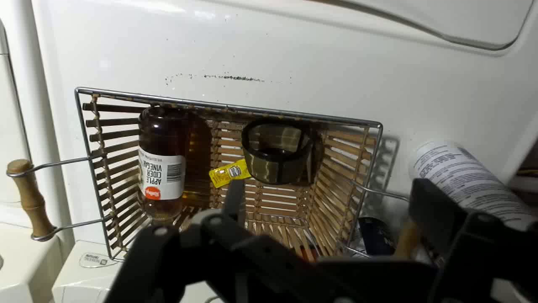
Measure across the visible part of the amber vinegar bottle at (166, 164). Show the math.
Actual span ≈ 6.1 cm
Endpoints: (139, 164), (185, 165)
Apparent span = √((185 − 139)² + (165 − 164)²) = 46 px
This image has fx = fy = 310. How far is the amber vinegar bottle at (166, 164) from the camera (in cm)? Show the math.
Depth = focal length × actual span / apparent span = 310 × 6.1 / 46 = 41.1 cm
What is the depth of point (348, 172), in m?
0.432
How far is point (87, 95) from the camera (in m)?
0.412
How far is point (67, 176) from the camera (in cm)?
48.9
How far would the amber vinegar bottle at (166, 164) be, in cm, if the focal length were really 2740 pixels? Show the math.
Depth = focal length × actual span / apparent span = 2740 × 6.1 / 46 = 363.3 cm
